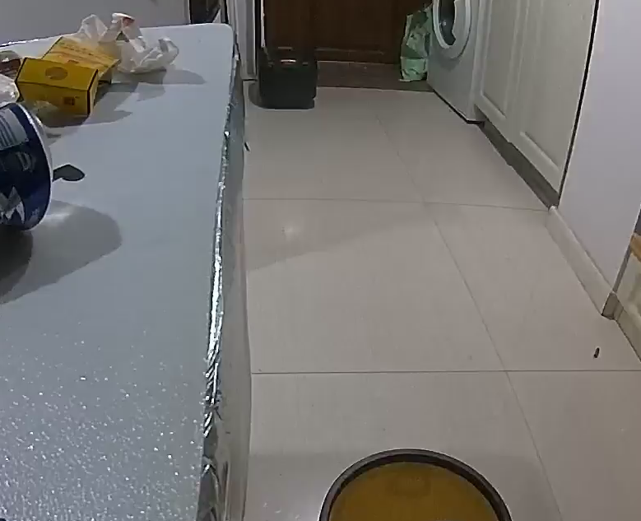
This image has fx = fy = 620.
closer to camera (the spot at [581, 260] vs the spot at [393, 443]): spot at [393, 443]
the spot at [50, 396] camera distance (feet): 0.6
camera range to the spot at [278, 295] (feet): 4.8
